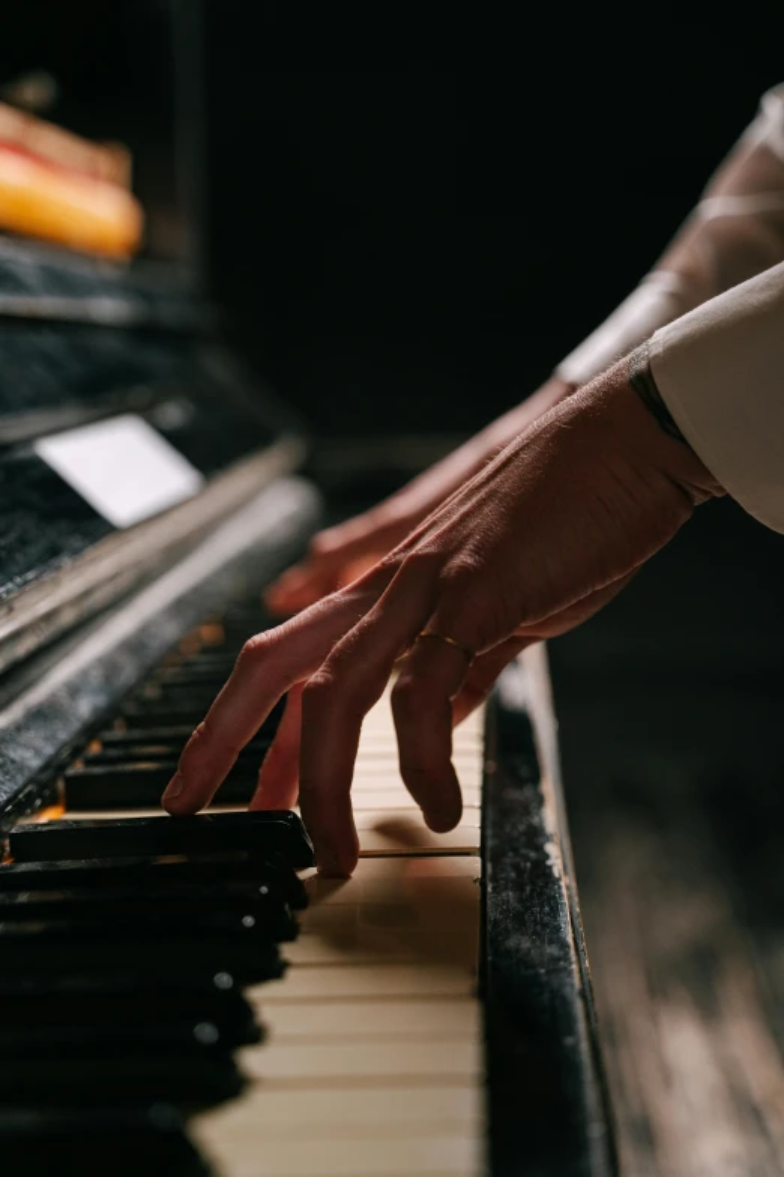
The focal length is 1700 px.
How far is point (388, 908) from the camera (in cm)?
41.8
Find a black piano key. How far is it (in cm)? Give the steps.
Position in the image: (167, 838)
Endpoints: (8, 841), (305, 835)
Size in the image = √((305 − 8)² + (841 − 835)²) = 297 px
Real size ≈ 7.7 cm
Distance = focal length × real size / size in the image = 1700 × 7.7 / 297 = 44.1 cm
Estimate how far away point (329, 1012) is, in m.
0.374
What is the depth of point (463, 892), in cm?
42.5
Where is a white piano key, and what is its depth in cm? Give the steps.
Position in the image: (347, 1111)
Endpoints: (194, 1123), (482, 1108)
Size in the image = √((482 − 194)² + (1123 − 1108)²) = 288 px
Real size ≈ 5.8 cm
Distance = focal length × real size / size in the image = 1700 × 5.8 / 288 = 34.2 cm
